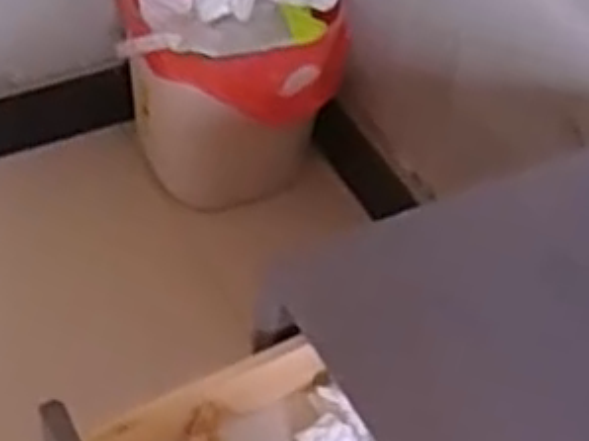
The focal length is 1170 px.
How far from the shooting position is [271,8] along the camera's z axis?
131.1cm

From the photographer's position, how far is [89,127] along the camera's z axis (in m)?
1.491

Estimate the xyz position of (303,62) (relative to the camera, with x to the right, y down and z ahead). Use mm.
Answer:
(9, -173, 1295)

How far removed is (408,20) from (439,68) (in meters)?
0.069

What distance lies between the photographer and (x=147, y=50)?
1.278 meters

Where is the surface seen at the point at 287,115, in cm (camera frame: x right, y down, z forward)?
(-0.9, -11.9, 134.8)

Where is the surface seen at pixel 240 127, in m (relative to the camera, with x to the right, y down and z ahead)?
(-0.062, -0.106, 1.338)

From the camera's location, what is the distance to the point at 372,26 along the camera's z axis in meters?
1.365

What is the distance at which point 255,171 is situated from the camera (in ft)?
4.568

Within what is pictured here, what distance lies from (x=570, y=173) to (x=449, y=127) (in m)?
0.457

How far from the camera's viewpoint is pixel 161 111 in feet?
4.554

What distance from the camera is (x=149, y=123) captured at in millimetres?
1429

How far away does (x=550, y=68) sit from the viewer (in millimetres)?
1110

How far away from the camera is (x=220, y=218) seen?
1.466 metres

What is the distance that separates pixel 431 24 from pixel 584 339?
0.573 metres

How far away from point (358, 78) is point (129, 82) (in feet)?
0.937
